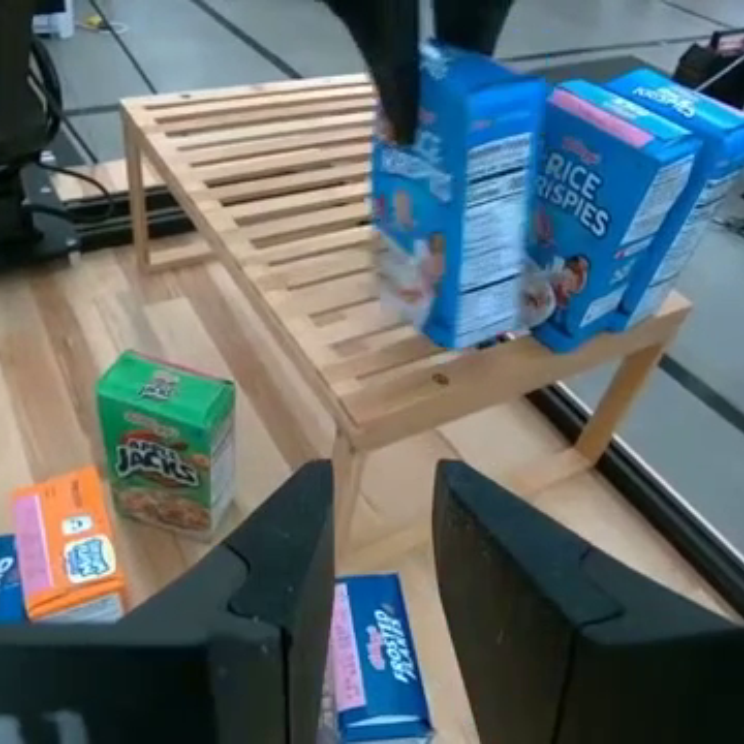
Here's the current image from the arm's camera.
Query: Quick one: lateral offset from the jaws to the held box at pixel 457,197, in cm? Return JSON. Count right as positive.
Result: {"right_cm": 4.8}
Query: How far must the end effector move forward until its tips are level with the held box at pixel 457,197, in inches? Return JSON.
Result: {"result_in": 8.1}
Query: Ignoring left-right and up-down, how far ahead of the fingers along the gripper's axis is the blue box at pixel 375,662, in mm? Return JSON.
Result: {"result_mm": 125}
